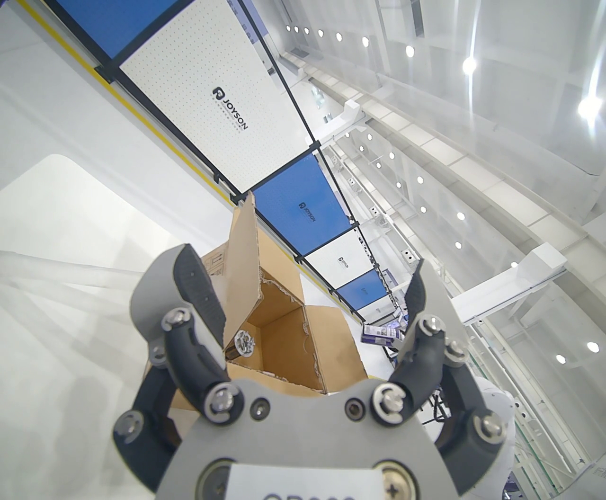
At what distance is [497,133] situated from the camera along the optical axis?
4391 mm

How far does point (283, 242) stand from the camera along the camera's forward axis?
341.7 cm

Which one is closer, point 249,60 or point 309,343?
point 309,343

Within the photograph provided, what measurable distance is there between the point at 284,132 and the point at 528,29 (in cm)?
413.2

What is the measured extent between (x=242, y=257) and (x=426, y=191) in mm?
7295

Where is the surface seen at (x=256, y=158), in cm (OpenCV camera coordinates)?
(-54.7, -99.5, 242.6)

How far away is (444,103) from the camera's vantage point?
5033mm

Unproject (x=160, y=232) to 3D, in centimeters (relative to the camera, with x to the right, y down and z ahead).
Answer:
(-34.1, -4.2, 51.7)

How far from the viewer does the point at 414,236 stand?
23.152 ft

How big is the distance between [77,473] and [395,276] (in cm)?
712.2

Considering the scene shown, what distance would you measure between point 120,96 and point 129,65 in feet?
0.80

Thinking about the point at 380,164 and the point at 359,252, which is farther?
the point at 380,164

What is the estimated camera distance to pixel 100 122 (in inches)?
54.29

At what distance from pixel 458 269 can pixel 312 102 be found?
263.83 inches

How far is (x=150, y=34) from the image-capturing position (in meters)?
1.54

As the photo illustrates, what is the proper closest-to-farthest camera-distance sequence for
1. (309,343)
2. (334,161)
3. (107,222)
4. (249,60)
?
(107,222), (309,343), (249,60), (334,161)

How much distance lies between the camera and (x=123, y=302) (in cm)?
36.2

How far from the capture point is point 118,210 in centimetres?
44.1

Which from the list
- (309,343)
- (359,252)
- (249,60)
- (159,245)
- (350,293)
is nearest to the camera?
(159,245)

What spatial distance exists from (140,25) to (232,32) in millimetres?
662

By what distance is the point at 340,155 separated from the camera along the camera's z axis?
24.871 ft

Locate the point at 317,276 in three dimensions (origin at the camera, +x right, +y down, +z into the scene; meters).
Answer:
(0.201, 0.490, 4.283)

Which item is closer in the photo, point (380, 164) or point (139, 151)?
point (139, 151)
